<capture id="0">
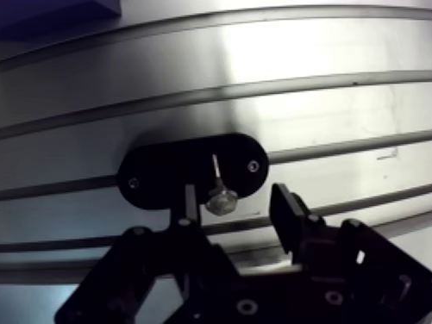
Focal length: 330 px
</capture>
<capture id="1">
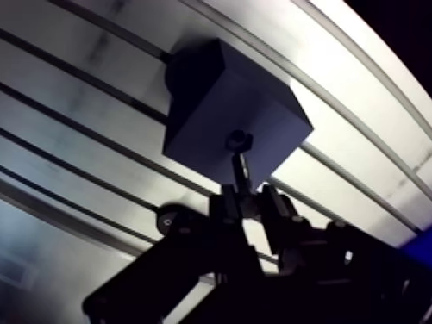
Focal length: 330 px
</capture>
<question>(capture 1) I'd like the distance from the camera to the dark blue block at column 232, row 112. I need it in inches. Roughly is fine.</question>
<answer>8 in.</answer>
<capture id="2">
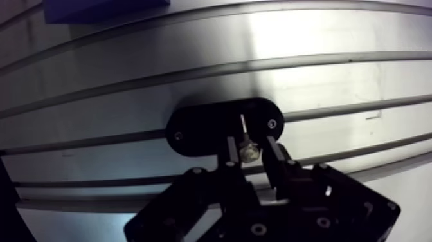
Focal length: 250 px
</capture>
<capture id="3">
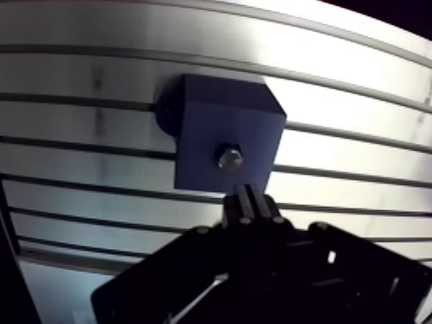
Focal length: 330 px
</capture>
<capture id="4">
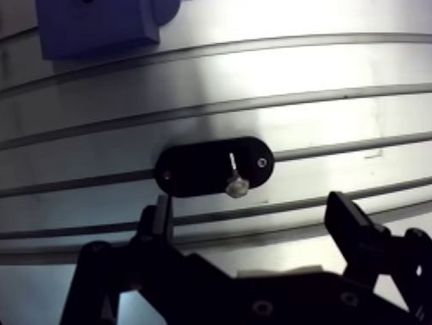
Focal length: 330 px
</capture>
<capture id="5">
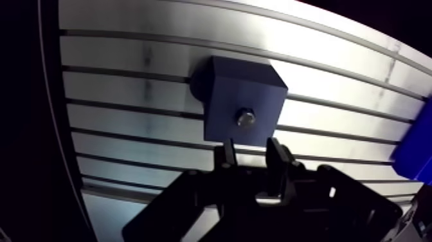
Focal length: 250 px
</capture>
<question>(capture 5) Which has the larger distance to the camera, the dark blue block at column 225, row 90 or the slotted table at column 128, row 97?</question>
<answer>The slotted table.</answer>
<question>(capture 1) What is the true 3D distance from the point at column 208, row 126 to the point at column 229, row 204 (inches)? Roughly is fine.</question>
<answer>3 in.</answer>
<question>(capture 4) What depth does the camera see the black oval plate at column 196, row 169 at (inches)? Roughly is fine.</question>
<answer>11 in.</answer>
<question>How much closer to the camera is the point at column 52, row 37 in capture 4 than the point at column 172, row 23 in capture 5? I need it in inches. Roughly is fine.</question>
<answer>3 in.</answer>
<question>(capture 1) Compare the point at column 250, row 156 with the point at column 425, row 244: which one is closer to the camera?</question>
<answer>The point at column 250, row 156.</answer>
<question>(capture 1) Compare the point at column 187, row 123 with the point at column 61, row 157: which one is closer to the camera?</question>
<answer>The point at column 187, row 123.</answer>
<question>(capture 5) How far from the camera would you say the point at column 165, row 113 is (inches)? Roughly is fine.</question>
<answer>13 in.</answer>
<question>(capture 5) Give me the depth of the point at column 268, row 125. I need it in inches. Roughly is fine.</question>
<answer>10 in.</answer>
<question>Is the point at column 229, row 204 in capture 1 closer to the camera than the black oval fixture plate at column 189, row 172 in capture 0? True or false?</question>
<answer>True.</answer>
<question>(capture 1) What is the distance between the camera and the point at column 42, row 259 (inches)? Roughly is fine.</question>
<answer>15 in.</answer>
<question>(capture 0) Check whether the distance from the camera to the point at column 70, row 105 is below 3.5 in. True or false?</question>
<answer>False.</answer>
